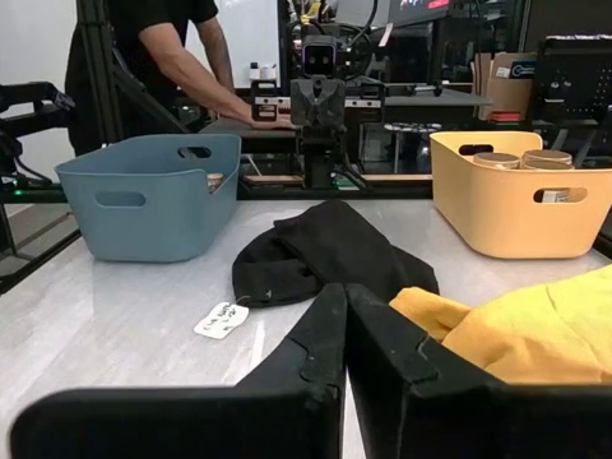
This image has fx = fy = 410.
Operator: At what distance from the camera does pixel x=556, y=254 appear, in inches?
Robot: Its depth is about 19.9 inches.
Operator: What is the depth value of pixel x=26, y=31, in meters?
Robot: Somewhere near 2.590 meters.
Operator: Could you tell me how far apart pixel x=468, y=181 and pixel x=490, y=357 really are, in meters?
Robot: approx 0.274 meters
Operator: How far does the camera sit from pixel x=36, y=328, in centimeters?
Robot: It's 39.3 centimeters away.
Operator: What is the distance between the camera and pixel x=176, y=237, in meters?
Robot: Estimated at 0.508 meters.
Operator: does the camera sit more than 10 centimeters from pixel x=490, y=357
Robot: yes
